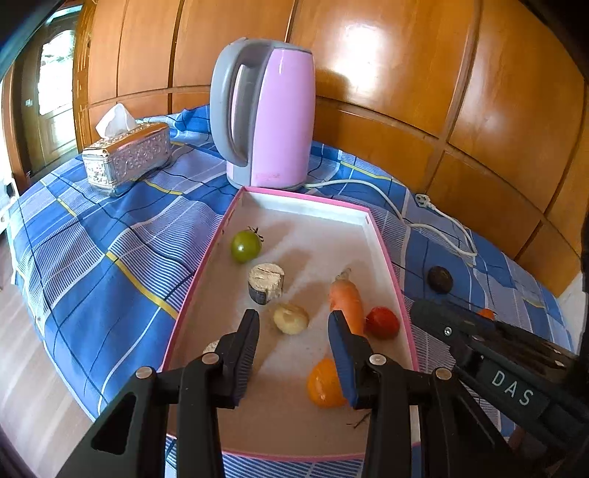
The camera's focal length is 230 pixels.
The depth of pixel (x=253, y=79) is 221 mm.
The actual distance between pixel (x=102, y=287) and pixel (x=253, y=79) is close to 302 mm.
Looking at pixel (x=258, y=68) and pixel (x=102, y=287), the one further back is pixel (x=258, y=68).
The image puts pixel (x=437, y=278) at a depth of 257 mm.
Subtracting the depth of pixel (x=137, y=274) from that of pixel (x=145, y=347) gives -50 mm.
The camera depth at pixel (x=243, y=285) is 212 mm.
